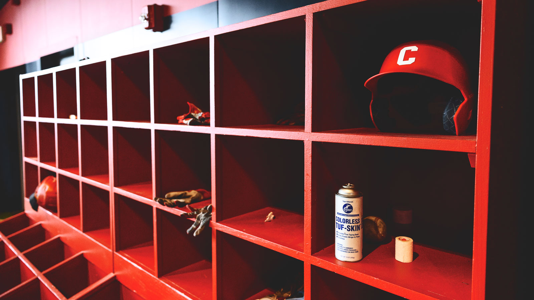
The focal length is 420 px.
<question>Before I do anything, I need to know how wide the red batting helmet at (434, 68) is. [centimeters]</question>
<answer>20.8</answer>
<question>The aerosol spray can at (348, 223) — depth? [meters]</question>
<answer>1.000</answer>
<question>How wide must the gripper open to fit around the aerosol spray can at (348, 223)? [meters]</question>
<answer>0.062</answer>
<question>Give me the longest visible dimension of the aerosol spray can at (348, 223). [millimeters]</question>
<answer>189</answer>
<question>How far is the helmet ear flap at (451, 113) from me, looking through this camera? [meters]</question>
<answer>0.935</answer>
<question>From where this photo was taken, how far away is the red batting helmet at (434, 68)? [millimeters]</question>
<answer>919</answer>
